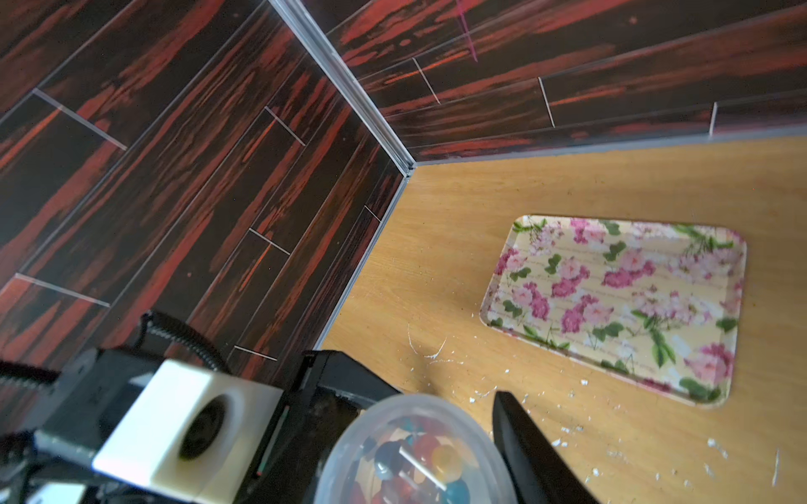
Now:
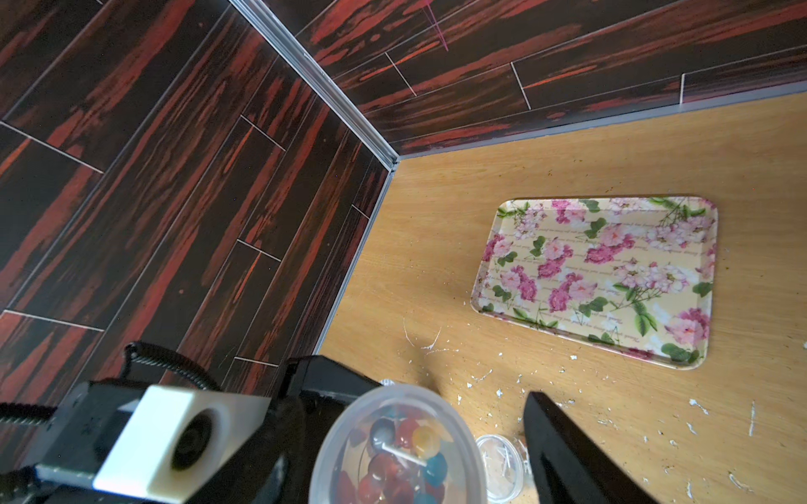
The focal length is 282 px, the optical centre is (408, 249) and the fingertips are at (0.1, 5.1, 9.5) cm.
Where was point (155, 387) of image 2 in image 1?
[171, 362]
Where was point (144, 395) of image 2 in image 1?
[159, 369]
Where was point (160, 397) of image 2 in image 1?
[174, 375]
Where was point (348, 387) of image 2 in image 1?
[366, 389]
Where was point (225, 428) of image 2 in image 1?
[239, 417]
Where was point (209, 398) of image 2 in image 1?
[226, 382]
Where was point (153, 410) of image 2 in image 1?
[166, 388]
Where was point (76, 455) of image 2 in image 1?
[78, 426]
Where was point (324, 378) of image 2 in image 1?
[342, 376]
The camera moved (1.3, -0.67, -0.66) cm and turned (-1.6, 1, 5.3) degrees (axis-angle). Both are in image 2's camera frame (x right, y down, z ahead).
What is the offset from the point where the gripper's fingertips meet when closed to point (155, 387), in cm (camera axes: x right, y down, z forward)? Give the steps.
Same point in image 1: (171, 362)
Lens distortion: small
Without the rotation = (171, 362) rotated by (1.6, -1, -5.3) degrees = (177, 376)
Parallax in x = 177 - 155 = 22 px
Pixels from centre = 177 - 408 = -231 px
Depth = (focal length × move right - pixels from centre × move ahead) / parallax = (282 × 1.3 - (-231) × (-0.66)) / 22 = (366.6 - 152.46) / 22 = 214.14 / 22 = 9.7 cm
Right of the camera ≈ -8.7 cm
Down from the camera ≈ 4.5 cm
From the fingertips = (right, down, depth) - fingertips = (-8.7, 4.5, 9.7) - (0.1, 5.1, 9.5) = (-8.8, -0.6, 0.2) cm
Between the fingers? no
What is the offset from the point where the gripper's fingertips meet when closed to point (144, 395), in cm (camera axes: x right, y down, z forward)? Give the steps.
Same point in image 1: (159, 369)
Lens distortion: small
Without the rotation = (159, 369) rotated by (1.6, -1, -5.3) degrees = (165, 384)
Parallax in x = 165 - 144 = 21 px
Pixels from centre = 165 - 408 = -243 px
Depth = (focal length × move right - pixels from centre × move ahead) / parallax = (282 × 1.3 - (-243) × (-0.66)) / 21 = (366.6 - 160.38) / 21 = 206.22 / 21 = 9.8 cm
Right of the camera ≈ -9.2 cm
Down from the camera ≈ 4.7 cm
From the fingertips = (right, down, depth) - fingertips = (-9.2, 4.7, 9.8) - (0.1, 5.1, 9.5) = (-9.3, -0.4, 0.3) cm
Between the fingers? no
